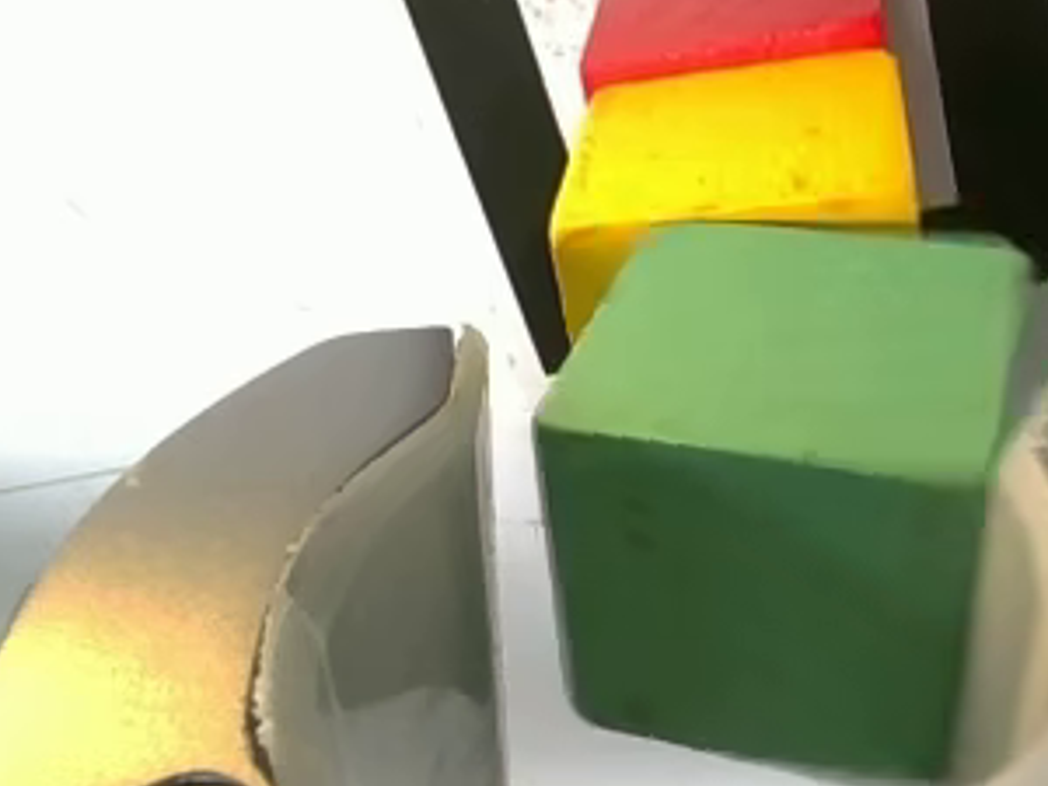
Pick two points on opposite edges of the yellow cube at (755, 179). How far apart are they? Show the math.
Actual size ≈ 4.1 cm
Edge pixels: (553, 220), (909, 149)
Apparent size = √((909 − 553)² + (220 − 149)²) = 363 px
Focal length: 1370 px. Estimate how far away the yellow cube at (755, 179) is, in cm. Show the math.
Depth = focal length × actual size ÷ apparent size = 1370 × 4.1 ÷ 363 = 15.5 cm
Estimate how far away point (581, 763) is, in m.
0.333
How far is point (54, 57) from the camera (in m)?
0.242
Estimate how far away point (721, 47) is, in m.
0.180
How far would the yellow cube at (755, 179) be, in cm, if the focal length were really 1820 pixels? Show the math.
Depth = focal length × actual size ÷ apparent size = 1820 × 4.1 ÷ 363 = 20.6 cm
